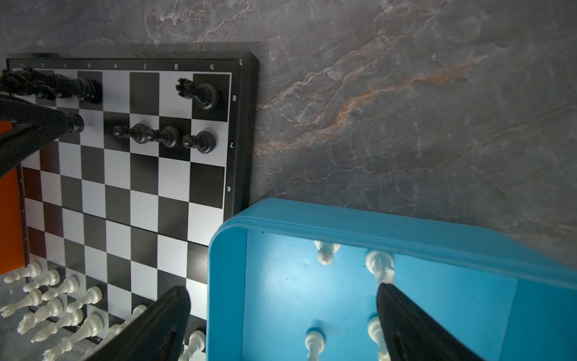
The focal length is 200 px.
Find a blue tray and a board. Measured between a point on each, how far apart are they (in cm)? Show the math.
Blue tray: at (497, 294), depth ≈ 12.9 cm
Board: at (127, 207), depth ≈ 18.7 cm
Difference across the image ≈ 28.4 cm
Depth difference = 18.7 − 12.9 = 5.8 cm
Distance = √(difference across the image² + depth difference²) = √(28.4² + 5.8²) = 29.0 cm
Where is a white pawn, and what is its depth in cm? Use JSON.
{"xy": [93, 325], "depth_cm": 20.8}
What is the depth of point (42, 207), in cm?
22.2
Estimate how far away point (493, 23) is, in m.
0.117
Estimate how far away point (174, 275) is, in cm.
18.1
